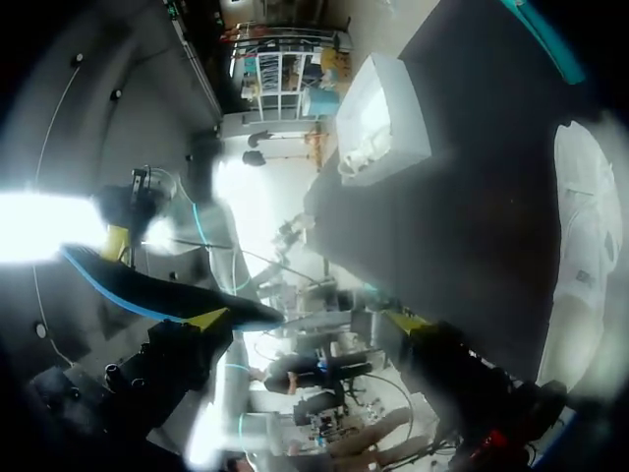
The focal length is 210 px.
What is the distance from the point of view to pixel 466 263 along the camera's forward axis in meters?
0.298

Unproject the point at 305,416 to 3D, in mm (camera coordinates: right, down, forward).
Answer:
(-47, 3444, 2936)

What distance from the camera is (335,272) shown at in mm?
4383

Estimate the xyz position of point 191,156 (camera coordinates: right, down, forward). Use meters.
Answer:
(-2.834, -1.996, 4.207)

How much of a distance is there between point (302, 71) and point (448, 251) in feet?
12.109

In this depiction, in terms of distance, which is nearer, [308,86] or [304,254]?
[308,86]

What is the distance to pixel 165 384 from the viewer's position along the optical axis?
1.84 inches

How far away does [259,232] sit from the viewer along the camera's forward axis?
15.313 feet

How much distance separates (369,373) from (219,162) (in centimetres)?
520.7

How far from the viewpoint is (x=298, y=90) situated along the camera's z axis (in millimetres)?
3278

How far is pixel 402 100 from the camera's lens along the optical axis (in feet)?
1.132

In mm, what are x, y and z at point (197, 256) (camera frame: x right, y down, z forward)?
(-2734, 427, 4622)

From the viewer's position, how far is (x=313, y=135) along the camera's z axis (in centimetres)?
452.0

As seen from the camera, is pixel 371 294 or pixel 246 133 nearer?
pixel 371 294

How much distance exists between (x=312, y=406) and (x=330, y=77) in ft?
17.781

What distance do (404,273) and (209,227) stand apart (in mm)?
507

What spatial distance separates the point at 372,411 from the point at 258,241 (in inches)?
162.24

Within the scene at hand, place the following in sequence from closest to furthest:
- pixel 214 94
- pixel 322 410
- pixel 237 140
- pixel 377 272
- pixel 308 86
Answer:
pixel 377 272 < pixel 322 410 < pixel 308 86 < pixel 214 94 < pixel 237 140

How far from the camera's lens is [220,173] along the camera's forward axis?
4.524m

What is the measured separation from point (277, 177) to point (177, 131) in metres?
2.584

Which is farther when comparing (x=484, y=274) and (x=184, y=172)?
(x=184, y=172)

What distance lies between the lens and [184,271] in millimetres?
3937

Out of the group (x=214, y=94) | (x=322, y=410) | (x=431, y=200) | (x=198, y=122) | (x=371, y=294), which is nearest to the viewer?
(x=431, y=200)
